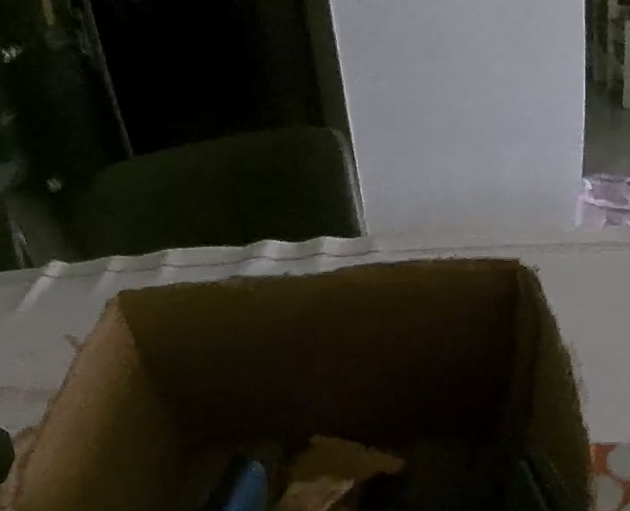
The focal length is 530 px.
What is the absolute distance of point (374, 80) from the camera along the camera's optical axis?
1247mm

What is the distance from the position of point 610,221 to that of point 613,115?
1796mm

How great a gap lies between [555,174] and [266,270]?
39.53 inches

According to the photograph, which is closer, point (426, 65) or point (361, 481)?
point (361, 481)

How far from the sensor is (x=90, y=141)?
1642 mm

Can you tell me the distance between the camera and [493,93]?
3.960ft

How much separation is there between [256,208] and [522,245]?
0.32m

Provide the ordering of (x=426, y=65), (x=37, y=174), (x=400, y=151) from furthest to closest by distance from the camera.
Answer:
1. (x=37, y=174)
2. (x=400, y=151)
3. (x=426, y=65)

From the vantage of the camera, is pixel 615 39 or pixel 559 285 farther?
pixel 615 39

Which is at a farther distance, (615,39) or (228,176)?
(615,39)

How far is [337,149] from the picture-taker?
623 millimetres

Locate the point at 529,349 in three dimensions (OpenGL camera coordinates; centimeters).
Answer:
(10.5, -4.6, -24.3)

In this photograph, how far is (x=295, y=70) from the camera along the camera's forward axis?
4.700ft

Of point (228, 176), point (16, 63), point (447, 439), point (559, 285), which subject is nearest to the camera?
point (447, 439)

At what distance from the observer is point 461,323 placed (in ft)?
0.89

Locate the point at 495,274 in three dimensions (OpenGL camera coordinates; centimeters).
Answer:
(8.9, -0.8, -25.2)

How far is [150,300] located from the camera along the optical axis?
29.3cm

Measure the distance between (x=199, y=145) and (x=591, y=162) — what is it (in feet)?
7.30

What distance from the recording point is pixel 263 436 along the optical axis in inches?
13.66

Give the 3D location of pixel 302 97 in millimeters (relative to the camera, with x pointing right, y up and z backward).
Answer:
(-45, 450, -1467)

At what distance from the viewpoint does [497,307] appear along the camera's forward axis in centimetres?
26.2

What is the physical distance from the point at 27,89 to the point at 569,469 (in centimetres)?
191.4

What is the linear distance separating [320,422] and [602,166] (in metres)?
2.43
